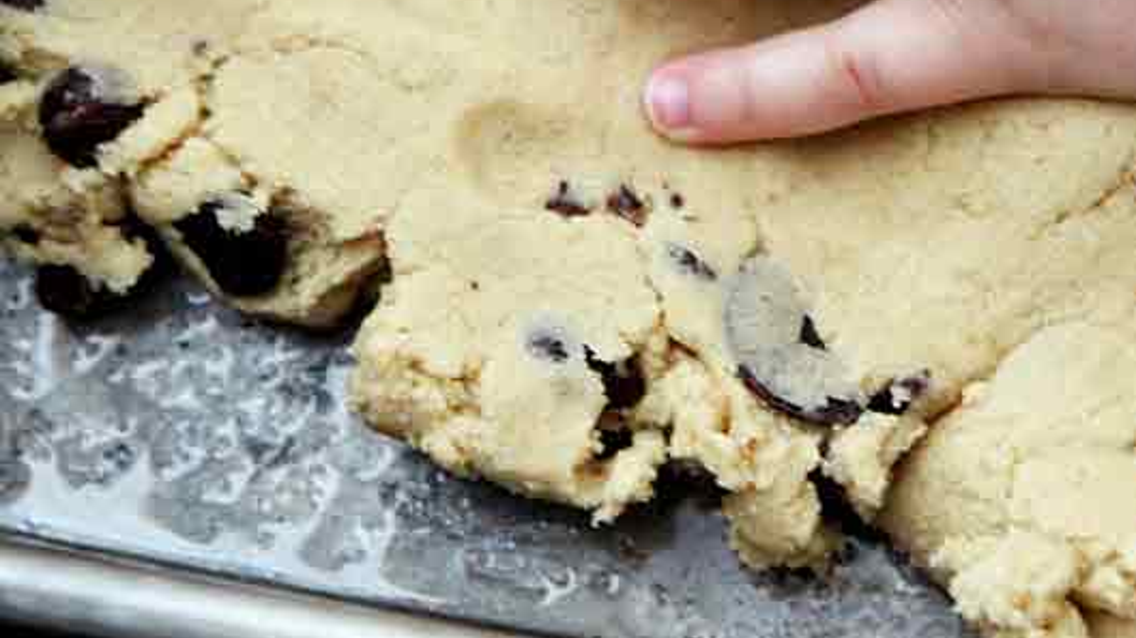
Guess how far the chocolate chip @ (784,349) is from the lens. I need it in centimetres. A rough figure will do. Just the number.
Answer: 38
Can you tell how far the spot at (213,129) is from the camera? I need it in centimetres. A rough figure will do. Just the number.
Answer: 39
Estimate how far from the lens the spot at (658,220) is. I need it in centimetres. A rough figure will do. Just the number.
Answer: 39
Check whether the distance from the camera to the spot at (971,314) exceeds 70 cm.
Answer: No
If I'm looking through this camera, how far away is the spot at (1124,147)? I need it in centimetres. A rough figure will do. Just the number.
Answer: 38
